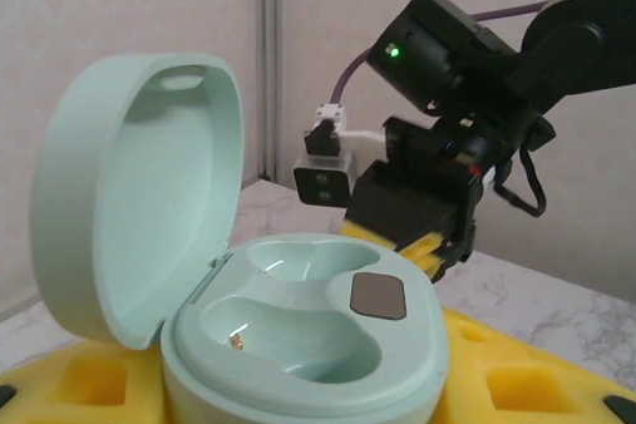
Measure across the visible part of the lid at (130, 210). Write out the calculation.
Physical span ~ 3.6 cm
Edges: (99, 339), (168, 56)
Apparent span = sqrt((168 - 99)**2 + (339 - 56)**2) = 291 px
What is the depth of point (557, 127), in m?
0.665
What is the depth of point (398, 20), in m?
0.342
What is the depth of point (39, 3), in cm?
52.6
